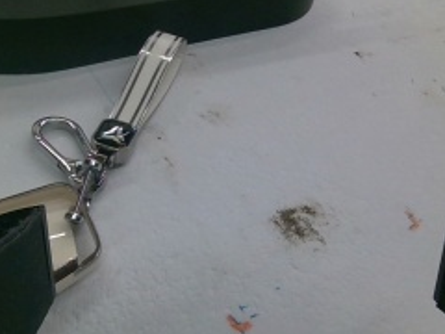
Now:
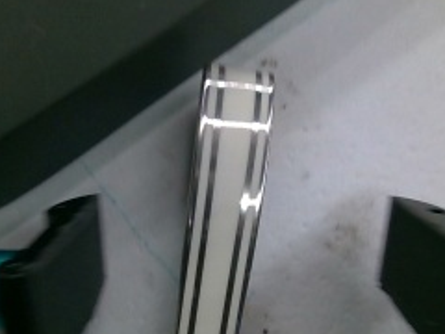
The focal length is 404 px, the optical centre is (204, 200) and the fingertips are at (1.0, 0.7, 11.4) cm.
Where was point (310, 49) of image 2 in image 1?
[215, 54]
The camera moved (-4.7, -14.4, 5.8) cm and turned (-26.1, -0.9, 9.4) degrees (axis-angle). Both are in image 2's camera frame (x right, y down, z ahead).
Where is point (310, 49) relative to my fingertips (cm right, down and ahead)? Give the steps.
Match in image 1: (215, 54)
Lens distortion: small
Without the rotation = (215, 54) rotated by (26.1, 0.9, -9.4) degrees = (175, -217)
Disparity in y = -217 − 49 = -266 px
Pixels from centre = -217 − 200 = -417 px
Depth = (focal length × move down − pixels from centre × move ahead) ÷ disparity = (404 × (-14.4) − (-417) × 5.8) ÷ (-266) = (-5817.6 − (-2418.6)) ÷ (-266) = -3399 ÷ (-266) = 12.8 cm
Right of the camera = (x − centre x) × depth ÷ focal length = (310 − 204) × 12.8 ÷ 404 = 3.4 cm
Down from the camera = (y − centre y) × depth ÷ focal length = (49 − 200) × 12.8 ÷ 404 = -4.8 cm
From the fingertips = (right, down, depth) − fingertips = (3.4, -4.8, 12.8) − (1.0, 0.7, 11.4) = (2.4, -5.5, 1.4) cm
Between the fingers? no
